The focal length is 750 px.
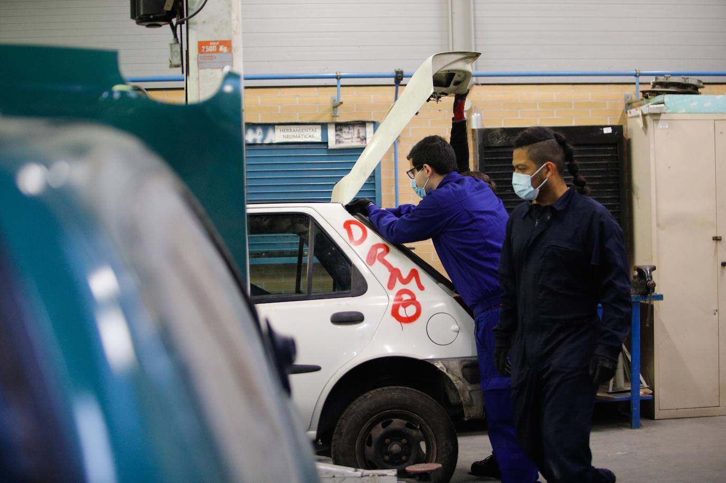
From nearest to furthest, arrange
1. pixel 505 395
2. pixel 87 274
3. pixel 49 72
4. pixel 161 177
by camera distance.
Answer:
1. pixel 87 274
2. pixel 161 177
3. pixel 49 72
4. pixel 505 395

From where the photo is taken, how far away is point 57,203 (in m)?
1.10

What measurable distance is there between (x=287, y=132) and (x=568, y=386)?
5308 millimetres

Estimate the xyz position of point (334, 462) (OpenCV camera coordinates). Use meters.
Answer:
(-0.16, 1.25, 4.23)

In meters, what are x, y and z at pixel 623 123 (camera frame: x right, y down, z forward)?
(2.96, -1.33, 8.47)

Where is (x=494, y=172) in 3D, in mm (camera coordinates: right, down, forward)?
(1375, -719, 7789)

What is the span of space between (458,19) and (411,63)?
708 mm

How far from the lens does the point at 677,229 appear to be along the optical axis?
6.96 metres

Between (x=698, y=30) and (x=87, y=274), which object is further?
(x=698, y=30)

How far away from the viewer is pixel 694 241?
6938mm

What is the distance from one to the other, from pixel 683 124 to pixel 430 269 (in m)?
3.78

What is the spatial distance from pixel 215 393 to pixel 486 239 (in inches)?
130

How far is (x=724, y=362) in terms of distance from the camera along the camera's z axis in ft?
22.3

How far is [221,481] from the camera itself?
1062mm

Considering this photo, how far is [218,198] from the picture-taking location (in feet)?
7.63

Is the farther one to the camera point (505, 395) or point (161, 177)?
point (505, 395)

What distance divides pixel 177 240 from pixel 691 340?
6.47 meters

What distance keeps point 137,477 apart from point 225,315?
0.40 m

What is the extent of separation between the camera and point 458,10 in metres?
8.37

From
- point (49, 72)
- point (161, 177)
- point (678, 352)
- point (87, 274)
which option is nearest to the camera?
point (87, 274)

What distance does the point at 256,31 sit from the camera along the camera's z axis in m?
8.27

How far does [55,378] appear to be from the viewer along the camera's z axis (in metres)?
0.97

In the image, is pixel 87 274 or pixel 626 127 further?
pixel 626 127
